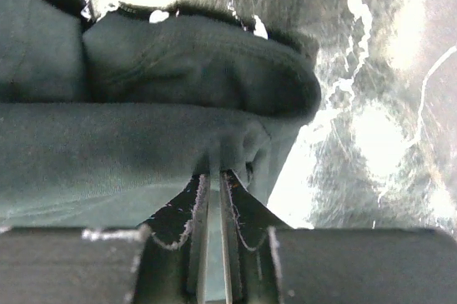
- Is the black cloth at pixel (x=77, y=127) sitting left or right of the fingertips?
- The answer is left.
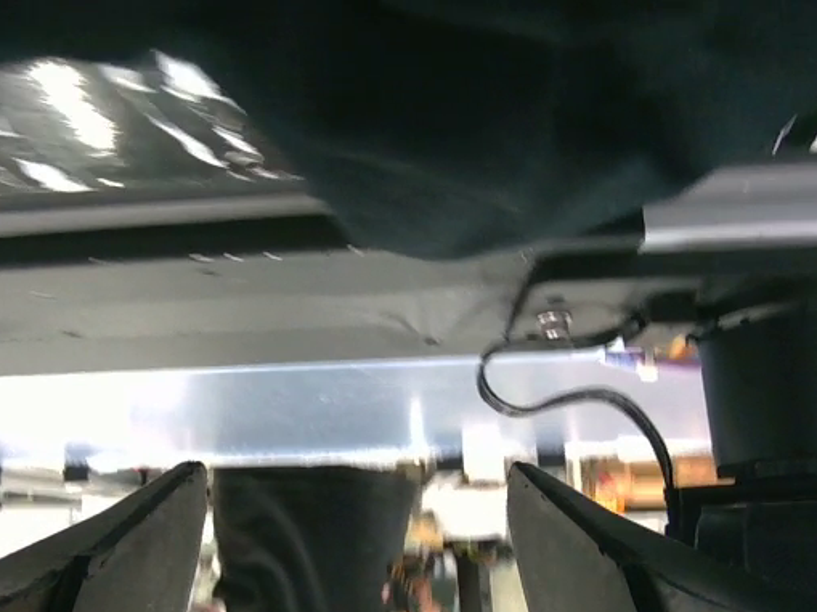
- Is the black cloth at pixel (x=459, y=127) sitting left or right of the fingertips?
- The answer is right.
